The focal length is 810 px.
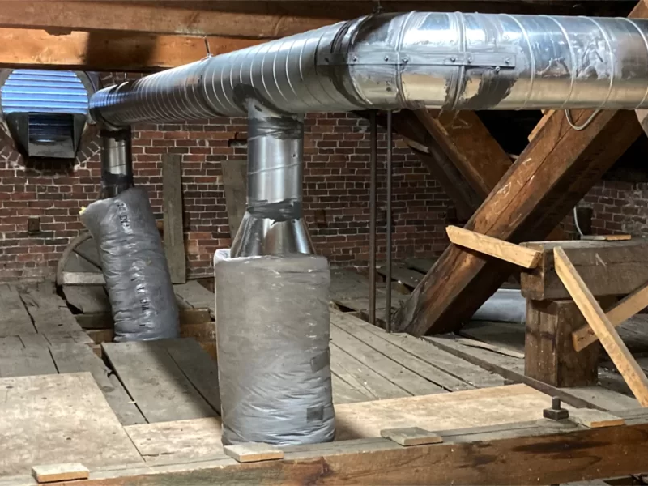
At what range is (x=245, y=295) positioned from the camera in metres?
2.56

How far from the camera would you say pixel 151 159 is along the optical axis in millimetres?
6767

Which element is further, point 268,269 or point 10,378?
point 10,378

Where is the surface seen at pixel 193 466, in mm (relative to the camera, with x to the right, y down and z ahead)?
(-370, 638, 2321)

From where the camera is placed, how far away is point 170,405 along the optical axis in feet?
11.5

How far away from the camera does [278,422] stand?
8.57 feet

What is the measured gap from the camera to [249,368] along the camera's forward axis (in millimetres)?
2586

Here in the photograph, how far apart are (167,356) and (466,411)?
5.75 feet

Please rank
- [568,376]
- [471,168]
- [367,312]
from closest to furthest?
1. [568,376]
2. [471,168]
3. [367,312]

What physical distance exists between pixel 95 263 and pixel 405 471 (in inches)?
173

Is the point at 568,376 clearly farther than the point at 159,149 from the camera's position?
No

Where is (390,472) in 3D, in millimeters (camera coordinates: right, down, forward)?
(204, 709, 2515)

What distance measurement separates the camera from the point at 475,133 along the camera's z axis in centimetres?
464

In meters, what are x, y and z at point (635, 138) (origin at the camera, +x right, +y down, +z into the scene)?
(1.33, -0.45, 3.47)

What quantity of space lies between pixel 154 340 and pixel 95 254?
1.97 m

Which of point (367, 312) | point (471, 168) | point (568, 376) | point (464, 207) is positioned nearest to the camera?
point (568, 376)

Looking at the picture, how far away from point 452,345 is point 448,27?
2611 mm

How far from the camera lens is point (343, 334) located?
484 cm

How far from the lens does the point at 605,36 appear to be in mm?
2388

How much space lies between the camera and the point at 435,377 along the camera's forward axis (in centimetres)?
395

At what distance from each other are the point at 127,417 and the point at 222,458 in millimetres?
1091

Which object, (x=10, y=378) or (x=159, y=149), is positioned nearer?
(x=10, y=378)

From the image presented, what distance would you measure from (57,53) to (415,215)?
379cm
